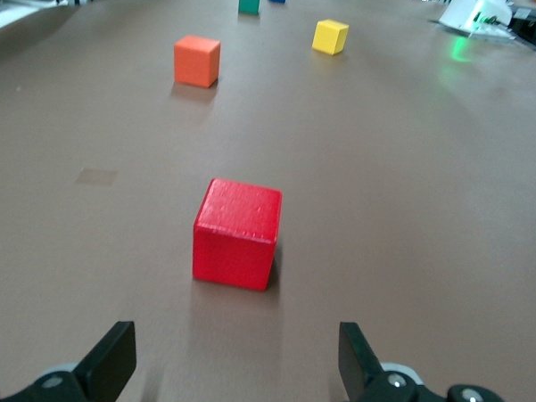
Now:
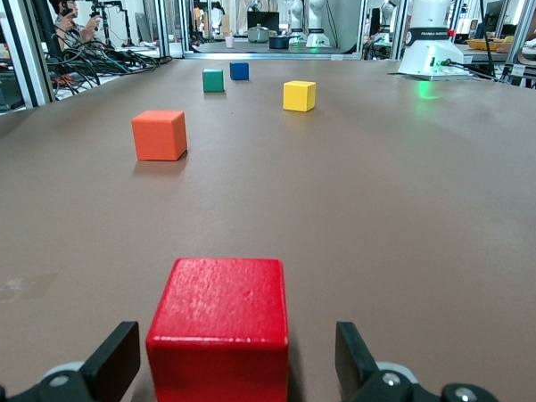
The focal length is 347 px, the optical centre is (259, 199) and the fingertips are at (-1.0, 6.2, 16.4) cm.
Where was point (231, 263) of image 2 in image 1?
[248, 187]
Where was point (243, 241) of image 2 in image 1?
[257, 172]
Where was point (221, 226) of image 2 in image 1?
[241, 156]
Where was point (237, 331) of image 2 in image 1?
[247, 229]
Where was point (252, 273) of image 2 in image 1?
[261, 197]
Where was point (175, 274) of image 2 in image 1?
[211, 188]
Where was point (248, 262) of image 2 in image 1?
[259, 189]
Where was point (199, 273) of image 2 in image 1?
[227, 190]
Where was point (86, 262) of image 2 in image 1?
[138, 166]
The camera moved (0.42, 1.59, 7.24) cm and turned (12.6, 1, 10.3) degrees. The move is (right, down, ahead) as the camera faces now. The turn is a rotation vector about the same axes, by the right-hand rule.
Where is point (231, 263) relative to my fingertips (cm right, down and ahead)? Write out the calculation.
In image 1: (248, 187)
Lens distortion: small
Corrected for the turn = (248, 187) rotated by (-12.6, -1, -10.3) degrees = (247, 266)
Shift in x = 247 - 231 = 16 px
Pixels from centre = 247 - 259 = -12 px
Depth = (focal length * move right - pixels from centre * move ahead) / shift = (347 * 0.42 - (-12) * 7.24) / 16 = (145.74 - (-86.88)) / 16 = 232.62 / 16 = 14.5 cm
Right of the camera = (x - centre x) * depth / focal length = (231 - 259) * 14.5 / 347 = -1.2 cm
Down from the camera = (y - centre y) * depth / focal length = (263 - 199) * 14.5 / 347 = 2.7 cm
Offset = (right, down, depth) - fingertips = (-1.2, 2.7, 14.5) - (-1.0, 6.2, 16.4) = (-0.2, -3.5, -1.9) cm
Is that point where the fingertips would close? no
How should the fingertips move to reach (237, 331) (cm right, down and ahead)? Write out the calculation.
In image 1: (247, 229)
Lens distortion: small, but the parallax is too slight for a reliable depth
Estimated depth ~ 11.9 cm
Right of the camera = (x - centre x) * depth / focal length = (237 - 259) * 11.9 / 347 = -0.8 cm
Down from the camera = (y - centre y) * depth / focal length = (331 - 199) * 11.9 / 347 = 4.5 cm
Offset = (right, down, depth) - fingertips = (-0.8, 4.5, 11.9) - (-1.0, 6.2, 16.4) = (0.2, -1.7, -4.5) cm
Is that point where the fingertips would close? no
